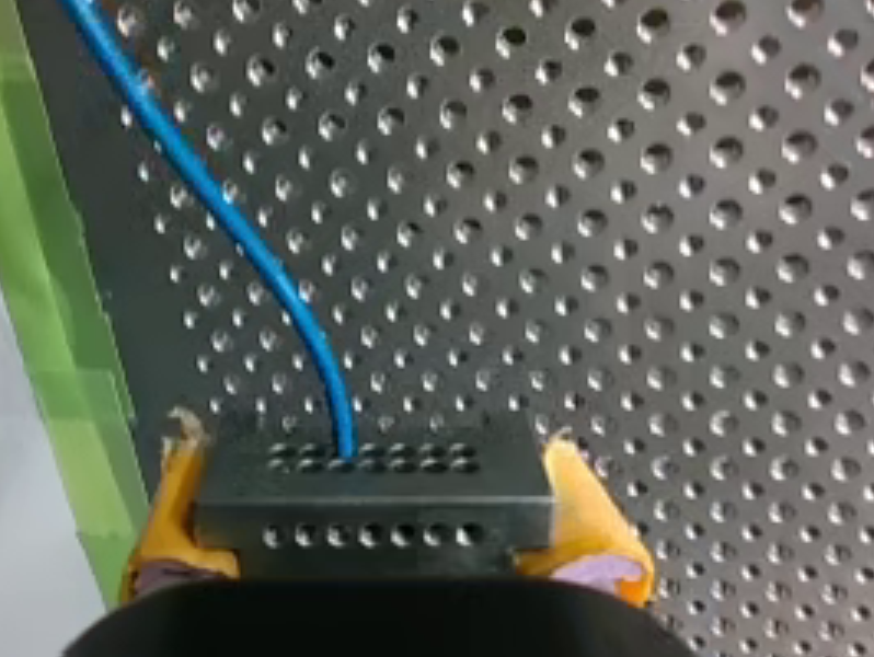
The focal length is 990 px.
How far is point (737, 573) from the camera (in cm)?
38.3
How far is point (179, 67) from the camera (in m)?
0.323
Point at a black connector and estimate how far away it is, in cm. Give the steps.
Pixel: (379, 510)
Edges: (198, 499), (549, 494)
Size in the image = sqrt((549 - 198)^2 + (499 - 494)^2) = 351 px
Real size ≈ 4.0 cm
Distance from the camera = focal length * real size / size in the image = 990 * 4.0 / 351 = 11.3 cm
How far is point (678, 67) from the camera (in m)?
0.289
